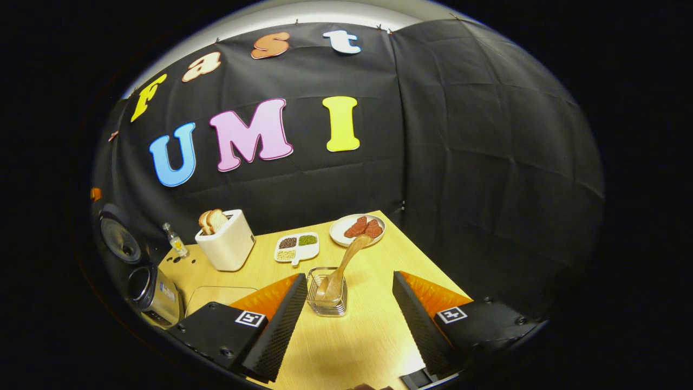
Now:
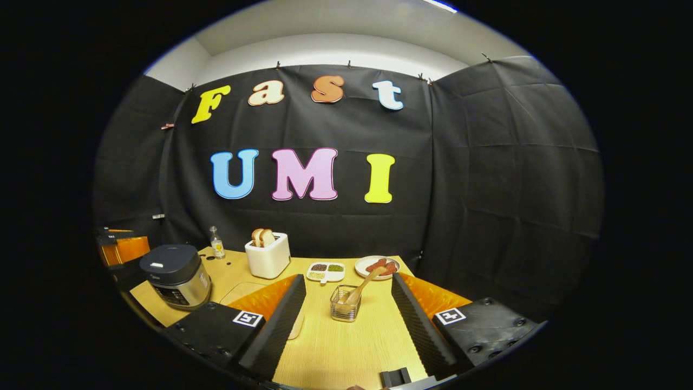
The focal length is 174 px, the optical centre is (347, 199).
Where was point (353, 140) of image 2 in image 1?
[304, 87]
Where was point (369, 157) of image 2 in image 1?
[325, 101]
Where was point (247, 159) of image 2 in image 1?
[184, 136]
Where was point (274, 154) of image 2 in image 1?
[211, 120]
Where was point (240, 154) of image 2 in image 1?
[177, 132]
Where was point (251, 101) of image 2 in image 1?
[185, 77]
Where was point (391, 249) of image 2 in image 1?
[369, 203]
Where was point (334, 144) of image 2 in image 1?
[281, 94]
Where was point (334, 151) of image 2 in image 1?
[282, 101]
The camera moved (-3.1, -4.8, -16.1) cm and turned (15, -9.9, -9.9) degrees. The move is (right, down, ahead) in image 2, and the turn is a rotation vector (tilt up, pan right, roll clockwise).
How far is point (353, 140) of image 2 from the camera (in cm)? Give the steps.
Match in image 1: (304, 87)
Lens distortion: too large to triangulate
Estimated depth: about 93.0 cm
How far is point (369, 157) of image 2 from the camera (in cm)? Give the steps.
Match in image 1: (325, 101)
Lens distortion: too large to triangulate
Estimated depth: about 94.8 cm
